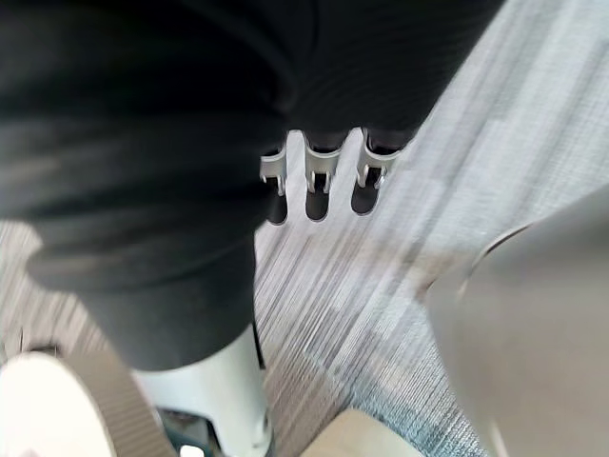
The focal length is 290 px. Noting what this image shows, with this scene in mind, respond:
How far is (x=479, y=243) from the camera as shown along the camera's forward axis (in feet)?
1.665

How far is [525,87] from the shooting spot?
0.507 meters

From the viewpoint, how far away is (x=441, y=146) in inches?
21.92

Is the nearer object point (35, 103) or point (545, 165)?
point (35, 103)

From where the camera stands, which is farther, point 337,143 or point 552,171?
point 552,171

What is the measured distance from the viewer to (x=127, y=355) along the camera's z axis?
0.065 m

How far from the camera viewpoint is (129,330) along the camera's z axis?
61mm

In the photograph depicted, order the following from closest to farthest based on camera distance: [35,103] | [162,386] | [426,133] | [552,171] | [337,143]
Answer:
[35,103] → [162,386] → [337,143] → [552,171] → [426,133]

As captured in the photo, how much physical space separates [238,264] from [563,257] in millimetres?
203

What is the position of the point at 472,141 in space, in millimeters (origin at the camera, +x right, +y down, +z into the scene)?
(323, -182, 535)

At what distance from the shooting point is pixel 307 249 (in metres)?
0.653

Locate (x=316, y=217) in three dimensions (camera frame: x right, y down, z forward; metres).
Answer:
(0.012, -0.014, 0.185)

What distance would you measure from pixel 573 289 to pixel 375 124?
169 mm

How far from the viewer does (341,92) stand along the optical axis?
67mm

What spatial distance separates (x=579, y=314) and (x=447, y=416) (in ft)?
1.439

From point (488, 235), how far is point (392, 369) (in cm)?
29.8

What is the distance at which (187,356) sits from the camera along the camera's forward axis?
0.215 feet

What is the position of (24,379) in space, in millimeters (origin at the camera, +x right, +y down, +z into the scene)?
(-593, 303, 610)

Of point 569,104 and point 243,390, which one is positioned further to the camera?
point 569,104

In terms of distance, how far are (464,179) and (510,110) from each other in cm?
14.1

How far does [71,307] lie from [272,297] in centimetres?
89.6

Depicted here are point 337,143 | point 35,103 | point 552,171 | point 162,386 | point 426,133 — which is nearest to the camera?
point 35,103

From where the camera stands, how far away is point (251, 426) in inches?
3.10
